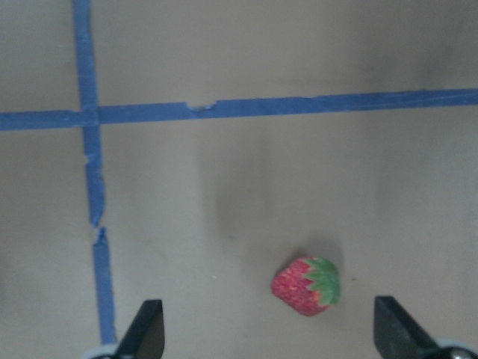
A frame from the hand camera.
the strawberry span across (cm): 3.4
